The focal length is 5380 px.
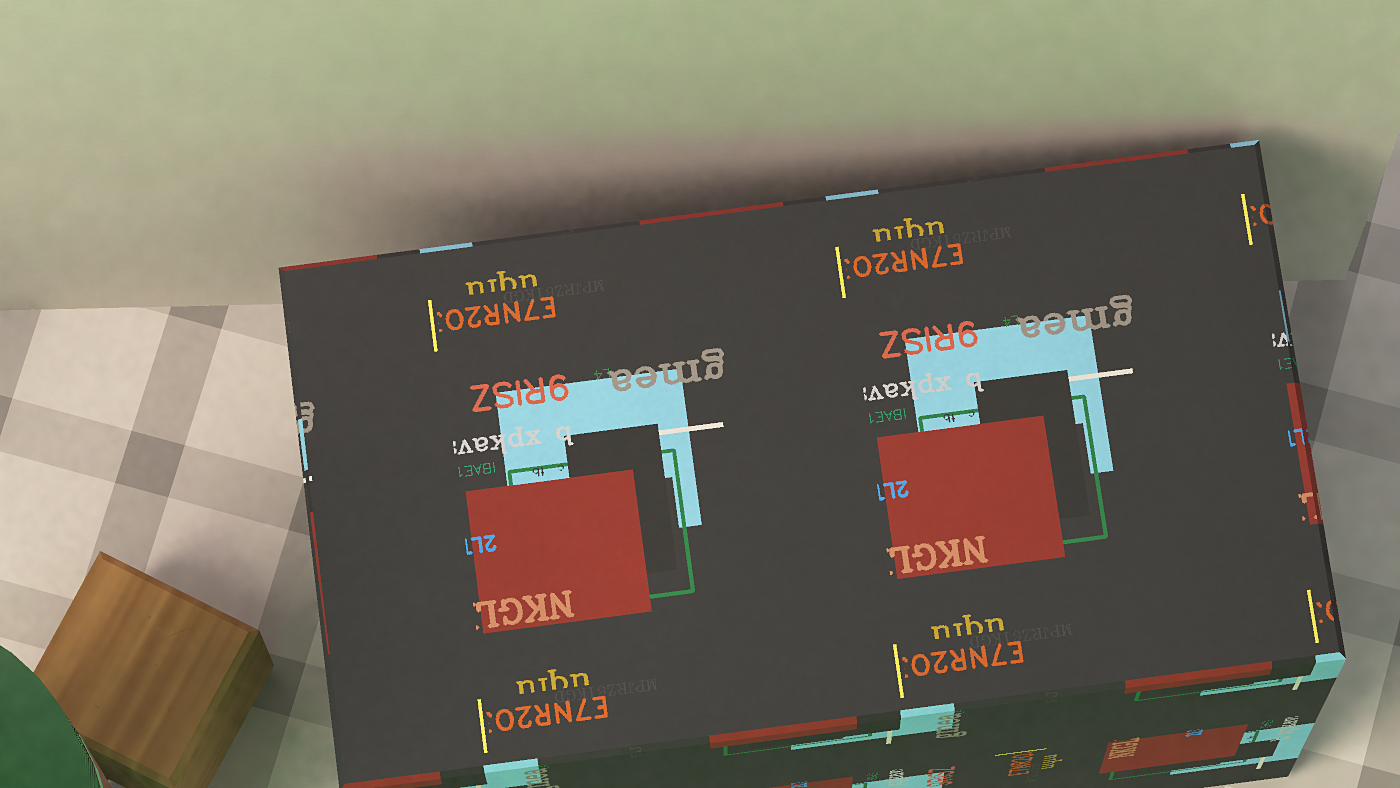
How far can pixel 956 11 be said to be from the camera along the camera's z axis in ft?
2.135

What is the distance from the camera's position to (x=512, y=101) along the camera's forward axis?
0.681 metres

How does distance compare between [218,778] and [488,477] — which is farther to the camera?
[218,778]

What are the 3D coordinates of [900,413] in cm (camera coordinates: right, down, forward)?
(2.5, 0.2, 68.1)

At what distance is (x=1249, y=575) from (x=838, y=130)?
0.079 meters

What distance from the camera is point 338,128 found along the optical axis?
2.263 ft

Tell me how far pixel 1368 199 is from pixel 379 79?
0.144 meters

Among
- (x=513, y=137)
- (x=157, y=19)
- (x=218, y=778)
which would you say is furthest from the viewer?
(x=218, y=778)

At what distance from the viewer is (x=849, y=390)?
68.2 centimetres

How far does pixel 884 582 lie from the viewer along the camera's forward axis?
675mm

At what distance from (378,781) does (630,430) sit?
5.5cm

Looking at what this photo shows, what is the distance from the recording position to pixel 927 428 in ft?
2.233

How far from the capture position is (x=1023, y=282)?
2.249 ft

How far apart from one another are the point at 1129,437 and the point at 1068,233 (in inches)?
1.10

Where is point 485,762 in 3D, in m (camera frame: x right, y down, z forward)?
(-0.027, 0.046, 0.670)

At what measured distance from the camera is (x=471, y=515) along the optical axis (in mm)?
678

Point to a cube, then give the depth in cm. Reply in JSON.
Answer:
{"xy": [152, 677], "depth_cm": 72.8}

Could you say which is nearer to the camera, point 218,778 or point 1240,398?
point 1240,398
